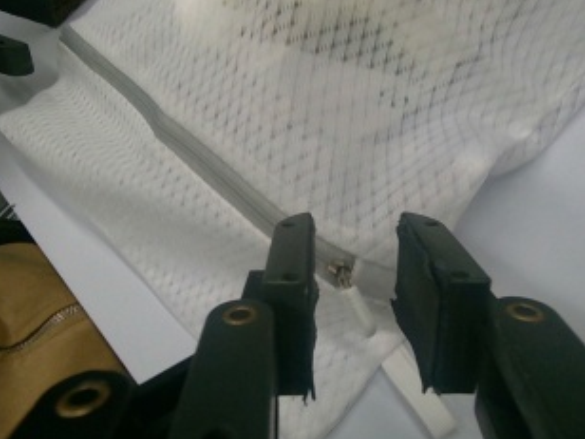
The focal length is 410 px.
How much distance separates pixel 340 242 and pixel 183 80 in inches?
4.38

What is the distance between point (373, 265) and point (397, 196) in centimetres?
2.8

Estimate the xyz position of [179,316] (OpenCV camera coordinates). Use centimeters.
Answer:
(-5.5, 4.8, 20.6)

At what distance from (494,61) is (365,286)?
122 millimetres

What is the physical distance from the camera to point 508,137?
174 mm

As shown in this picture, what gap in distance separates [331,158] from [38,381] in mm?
230

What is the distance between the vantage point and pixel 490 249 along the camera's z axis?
0.166 metres

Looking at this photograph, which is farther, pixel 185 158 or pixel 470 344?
pixel 185 158

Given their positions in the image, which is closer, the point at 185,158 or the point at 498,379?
the point at 498,379

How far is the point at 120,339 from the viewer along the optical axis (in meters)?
0.214

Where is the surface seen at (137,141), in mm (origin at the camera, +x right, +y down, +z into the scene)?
(-82, -41, 225)

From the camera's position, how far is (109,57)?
230mm

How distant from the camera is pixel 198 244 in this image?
20.2cm

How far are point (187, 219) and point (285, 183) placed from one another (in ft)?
0.190

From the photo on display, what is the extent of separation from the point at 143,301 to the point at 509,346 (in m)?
0.195

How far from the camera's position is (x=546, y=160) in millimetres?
174

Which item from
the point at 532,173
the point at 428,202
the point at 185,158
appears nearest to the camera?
the point at 428,202

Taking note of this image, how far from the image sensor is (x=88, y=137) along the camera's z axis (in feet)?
0.795

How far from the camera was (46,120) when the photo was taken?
259mm

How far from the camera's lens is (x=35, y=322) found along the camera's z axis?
0.292 metres

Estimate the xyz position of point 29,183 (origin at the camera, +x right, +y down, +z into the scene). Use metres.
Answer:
(-0.176, -0.024, 0.288)

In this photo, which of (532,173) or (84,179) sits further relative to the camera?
(84,179)

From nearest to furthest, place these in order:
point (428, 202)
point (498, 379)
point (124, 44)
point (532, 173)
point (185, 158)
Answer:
point (498, 379) < point (428, 202) < point (532, 173) < point (185, 158) < point (124, 44)
